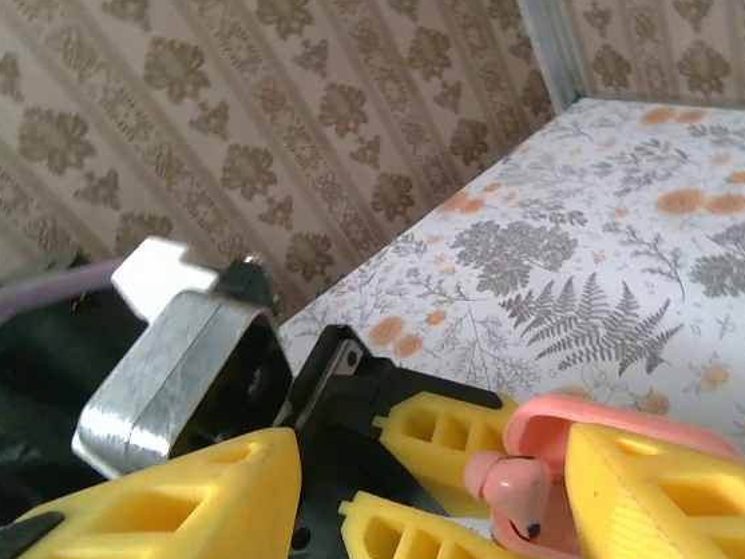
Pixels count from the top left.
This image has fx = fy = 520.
To aim directly at the earbud, the end effector must shift, in its own camera frame, down.
With the gripper as reference, the earbud sits to the right.
